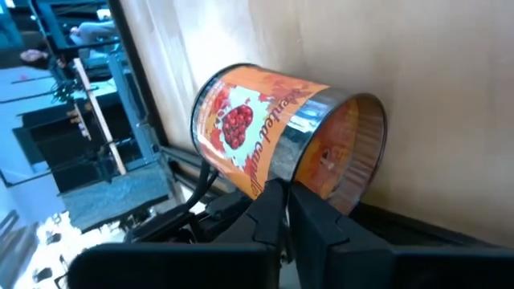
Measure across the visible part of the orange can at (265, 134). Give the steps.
True span ≈ 11.1 cm
Edges: (192, 116), (378, 163)
Apparent span = sqrt((378 - 192)^2 + (163 - 116)^2) = 192 px
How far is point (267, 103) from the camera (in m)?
0.12
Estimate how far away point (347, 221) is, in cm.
7.0
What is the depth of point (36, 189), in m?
2.53
